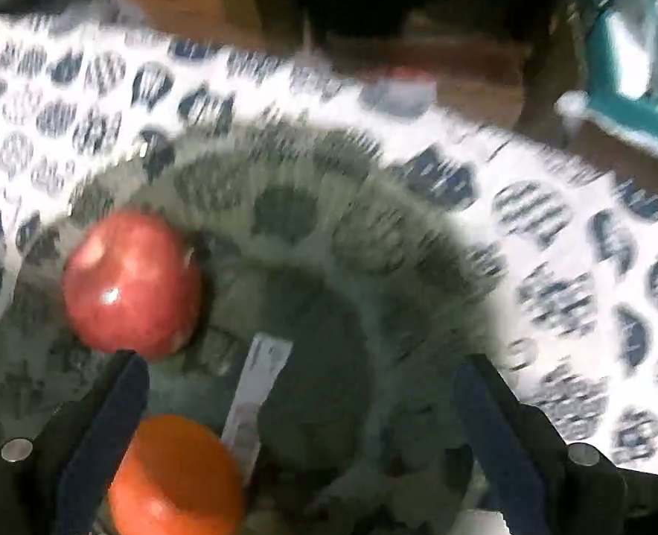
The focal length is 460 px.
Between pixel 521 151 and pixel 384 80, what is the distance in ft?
1.28

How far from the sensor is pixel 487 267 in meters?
0.21

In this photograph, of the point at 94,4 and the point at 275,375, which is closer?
the point at 275,375

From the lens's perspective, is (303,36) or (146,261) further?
(303,36)

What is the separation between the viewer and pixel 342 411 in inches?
8.23

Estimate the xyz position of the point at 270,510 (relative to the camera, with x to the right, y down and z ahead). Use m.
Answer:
(-0.026, 0.115, 0.195)

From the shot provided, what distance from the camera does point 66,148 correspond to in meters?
0.29

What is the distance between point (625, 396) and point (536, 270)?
83mm

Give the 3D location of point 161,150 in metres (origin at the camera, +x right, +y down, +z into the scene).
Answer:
(-0.105, -0.073, 0.269)

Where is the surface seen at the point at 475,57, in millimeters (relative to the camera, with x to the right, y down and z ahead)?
(213, -294, 584)

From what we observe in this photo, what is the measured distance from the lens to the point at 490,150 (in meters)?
0.24

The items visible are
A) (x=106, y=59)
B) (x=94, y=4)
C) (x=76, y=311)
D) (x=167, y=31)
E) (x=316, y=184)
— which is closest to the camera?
(x=76, y=311)

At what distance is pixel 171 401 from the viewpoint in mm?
224

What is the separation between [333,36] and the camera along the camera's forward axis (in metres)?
0.68

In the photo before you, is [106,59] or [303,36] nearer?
[106,59]

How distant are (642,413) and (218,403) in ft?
0.72

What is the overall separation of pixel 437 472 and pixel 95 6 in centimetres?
85.3

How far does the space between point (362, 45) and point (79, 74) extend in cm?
46.4

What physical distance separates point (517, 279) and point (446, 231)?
43 mm

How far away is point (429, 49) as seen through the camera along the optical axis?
0.61 metres

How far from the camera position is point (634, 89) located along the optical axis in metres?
0.33

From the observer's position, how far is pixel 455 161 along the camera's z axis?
0.780 feet

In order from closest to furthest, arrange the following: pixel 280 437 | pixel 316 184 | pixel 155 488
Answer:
pixel 155 488, pixel 280 437, pixel 316 184
